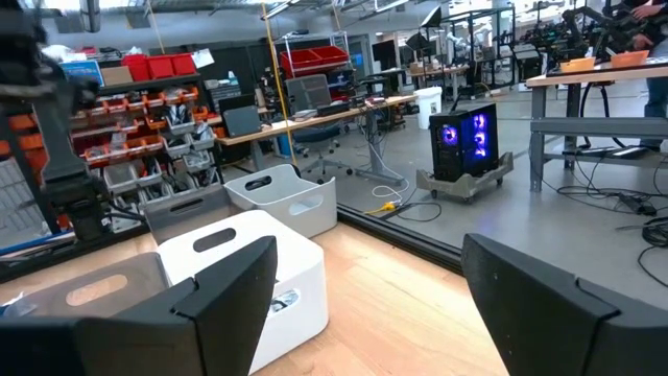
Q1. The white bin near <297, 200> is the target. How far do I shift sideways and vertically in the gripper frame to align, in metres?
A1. left by 0.07 metres, down by 0.14 metres

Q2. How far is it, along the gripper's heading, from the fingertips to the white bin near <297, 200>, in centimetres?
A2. about 37 centimetres

